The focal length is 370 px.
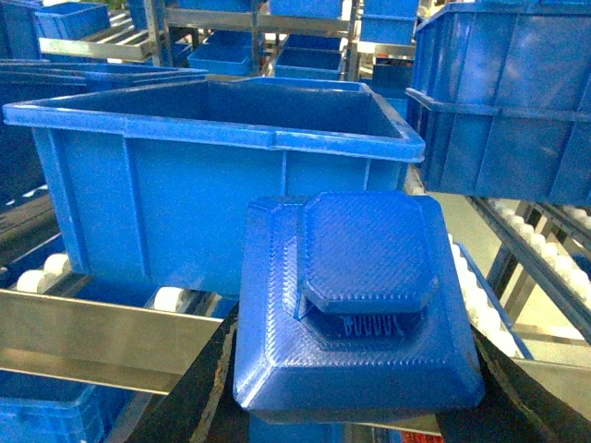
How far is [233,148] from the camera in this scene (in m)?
0.288

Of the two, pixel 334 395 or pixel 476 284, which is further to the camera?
pixel 476 284

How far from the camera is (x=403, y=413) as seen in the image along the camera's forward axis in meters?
0.070

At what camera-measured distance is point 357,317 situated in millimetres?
64

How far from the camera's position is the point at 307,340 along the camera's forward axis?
0.210ft

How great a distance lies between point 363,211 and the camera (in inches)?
2.84

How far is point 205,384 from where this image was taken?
65 millimetres

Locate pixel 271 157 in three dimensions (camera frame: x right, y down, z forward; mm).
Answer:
(-25, -57, 289)

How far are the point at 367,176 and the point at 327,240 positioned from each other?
0.760 ft

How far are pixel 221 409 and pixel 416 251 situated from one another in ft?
0.144

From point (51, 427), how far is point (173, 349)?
0.551 m

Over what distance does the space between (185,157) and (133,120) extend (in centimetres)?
4.5

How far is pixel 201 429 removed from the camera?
0.188 ft

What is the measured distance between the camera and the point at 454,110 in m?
0.651

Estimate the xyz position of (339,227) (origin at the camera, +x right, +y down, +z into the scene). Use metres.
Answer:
(0.007, -0.001, 0.069)

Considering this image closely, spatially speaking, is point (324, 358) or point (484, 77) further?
point (484, 77)

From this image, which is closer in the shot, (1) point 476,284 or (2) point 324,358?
(2) point 324,358

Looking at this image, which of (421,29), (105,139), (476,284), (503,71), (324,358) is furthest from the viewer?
(421,29)

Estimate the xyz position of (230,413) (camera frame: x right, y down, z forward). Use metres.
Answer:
(-0.013, 0.033, 0.067)

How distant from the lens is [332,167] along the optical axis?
0.955 ft

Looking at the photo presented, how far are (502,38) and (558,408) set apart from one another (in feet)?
2.278

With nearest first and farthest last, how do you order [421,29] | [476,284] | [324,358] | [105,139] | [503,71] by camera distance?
[324,358]
[105,139]
[476,284]
[503,71]
[421,29]

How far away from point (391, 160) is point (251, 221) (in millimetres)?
229
